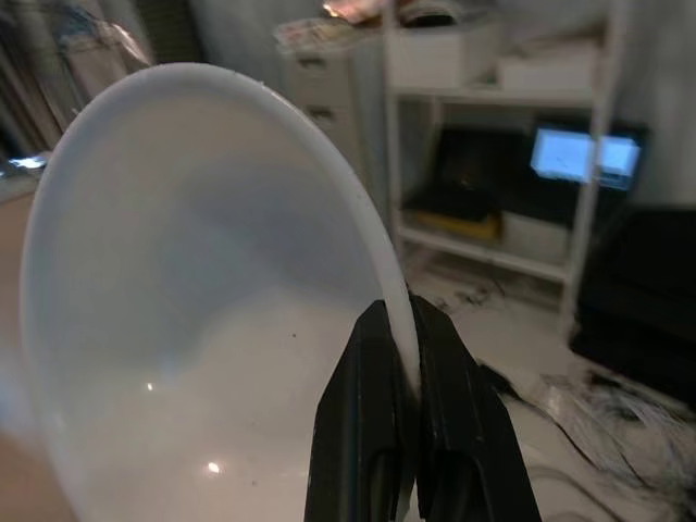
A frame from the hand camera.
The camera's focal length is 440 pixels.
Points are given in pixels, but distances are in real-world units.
**Question:** How far is it from the spot at pixel (315,234) over to the spot at pixel (662,309)?
**Answer:** 100.4 cm

**Question:** How far does the camera sit from the spot at pixel (542,405)?
**Answer:** 95.7 cm

**Question:** which one is more distant the spot at pixel (662,309) or the spot at pixel (114,143)
**Answer:** The spot at pixel (662,309)

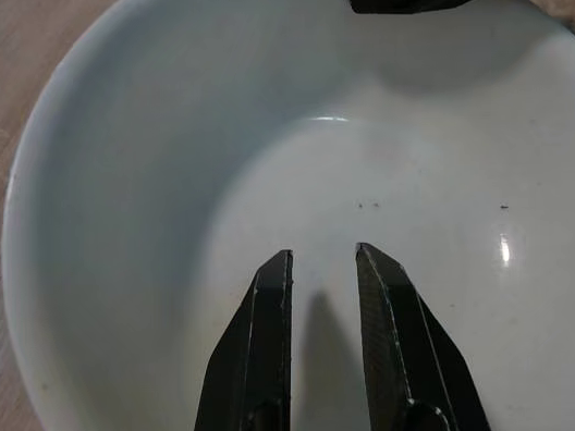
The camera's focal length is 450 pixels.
**Question:** How far is it from the spot at pixel (205,313) over to the spot at pixel (203,2)?
**Answer:** 9.0 cm

**Question:** How far does the camera sit from the spot at pixel (223,303)?
**Answer:** 12.7 cm

**Question:** which one is more distant the spot at pixel (203,2) or the spot at pixel (283,120)
**Answer:** The spot at pixel (283,120)

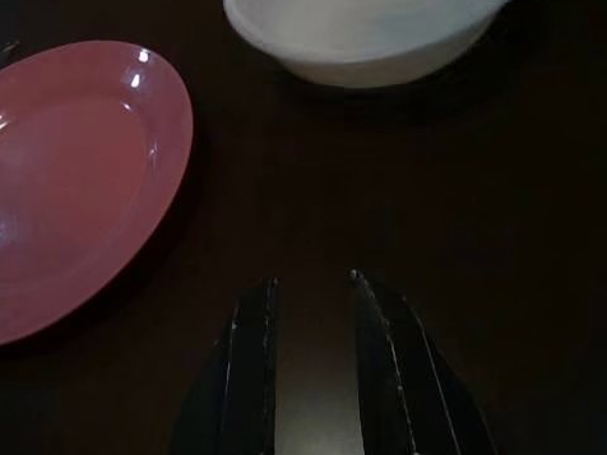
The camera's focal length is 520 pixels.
**Question:** How far is it from the spot at pixel (285,92) over to the spot at pixel (106,343)?
**Answer:** 16.2 cm

**Question:** How far does the camera sit from the spot at pixel (211,312)?
**Answer:** 22.9 cm

**Question:** which one is more distant the spot at pixel (528,370) or the spot at pixel (140,57)
**Answer:** The spot at pixel (140,57)

